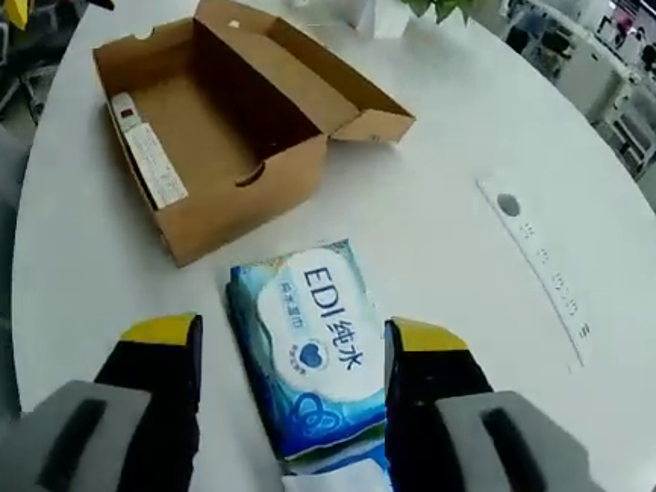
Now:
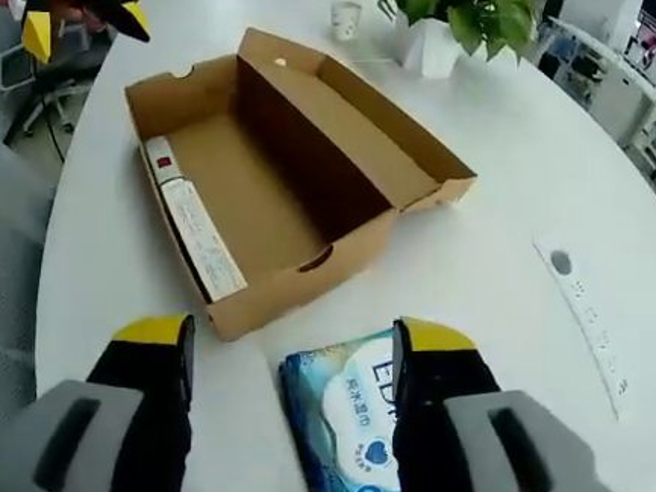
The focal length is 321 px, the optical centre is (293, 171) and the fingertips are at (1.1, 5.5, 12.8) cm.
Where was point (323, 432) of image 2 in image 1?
[261, 336]
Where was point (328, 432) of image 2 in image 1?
[264, 335]
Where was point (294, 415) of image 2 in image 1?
[240, 328]
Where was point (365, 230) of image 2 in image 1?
[298, 154]
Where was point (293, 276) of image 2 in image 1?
[231, 191]
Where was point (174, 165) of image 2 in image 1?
[136, 115]
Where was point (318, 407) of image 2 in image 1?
[255, 311]
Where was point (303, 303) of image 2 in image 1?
[250, 228]
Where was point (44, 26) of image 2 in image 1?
out of view
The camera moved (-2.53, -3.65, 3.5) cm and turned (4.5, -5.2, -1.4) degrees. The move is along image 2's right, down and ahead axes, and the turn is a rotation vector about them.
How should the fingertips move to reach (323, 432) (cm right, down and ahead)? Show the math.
Match in image 1: (261, 336)
Lens distortion: too large to triangulate
Depth by eye ≈ 14.5 cm
Right of the camera ≈ 1.8 cm
Down from the camera ≈ 15.8 cm
From the fingertips = (right, down, depth) - fingertips = (1.8, 15.8, 14.5) - (1.1, 5.5, 12.8) = (0.7, 10.3, 1.7) cm
Between the fingers? no
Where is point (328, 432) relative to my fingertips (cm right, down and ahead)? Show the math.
Match in image 1: (264, 335)
Lens distortion: too large to triangulate
Depth by eye ≈ 14.2 cm
Right of the camera ≈ 2.0 cm
Down from the camera ≈ 15.5 cm
From the fingertips = (right, down, depth) - fingertips = (2.0, 15.5, 14.2) - (1.1, 5.5, 12.8) = (0.9, 10.0, 1.4) cm
Between the fingers? no
